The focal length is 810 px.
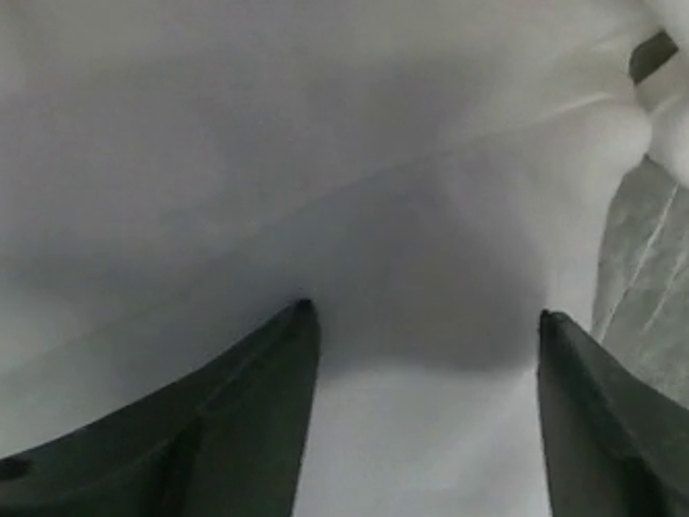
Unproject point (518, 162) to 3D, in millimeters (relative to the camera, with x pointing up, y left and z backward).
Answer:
(19, -34, -154)

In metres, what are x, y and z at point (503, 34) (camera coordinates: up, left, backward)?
(0.040, -0.028, -0.140)

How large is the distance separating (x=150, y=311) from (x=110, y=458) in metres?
0.057

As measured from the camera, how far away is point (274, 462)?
0.122 m

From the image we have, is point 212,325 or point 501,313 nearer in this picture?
point 212,325

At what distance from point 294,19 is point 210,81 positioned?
16 millimetres

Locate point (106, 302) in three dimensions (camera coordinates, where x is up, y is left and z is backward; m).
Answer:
(-0.007, 0.037, -0.135)

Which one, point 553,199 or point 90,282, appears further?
point 553,199

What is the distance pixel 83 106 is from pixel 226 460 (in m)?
0.054

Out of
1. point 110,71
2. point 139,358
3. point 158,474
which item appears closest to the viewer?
point 158,474

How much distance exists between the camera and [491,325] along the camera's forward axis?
16.9 centimetres

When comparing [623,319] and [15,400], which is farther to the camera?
[623,319]

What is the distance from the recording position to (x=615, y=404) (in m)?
0.094

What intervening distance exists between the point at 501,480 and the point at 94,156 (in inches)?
4.86

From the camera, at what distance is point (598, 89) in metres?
0.153

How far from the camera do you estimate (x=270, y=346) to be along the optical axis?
12.3cm

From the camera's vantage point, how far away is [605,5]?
143 mm

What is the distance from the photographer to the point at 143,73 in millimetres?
119

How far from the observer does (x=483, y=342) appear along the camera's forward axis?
0.171 meters

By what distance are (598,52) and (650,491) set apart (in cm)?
10.3

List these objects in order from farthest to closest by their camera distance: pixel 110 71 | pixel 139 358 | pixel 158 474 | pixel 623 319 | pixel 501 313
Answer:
pixel 623 319, pixel 501 313, pixel 139 358, pixel 110 71, pixel 158 474

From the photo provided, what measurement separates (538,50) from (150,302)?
81 mm

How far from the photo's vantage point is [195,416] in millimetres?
96
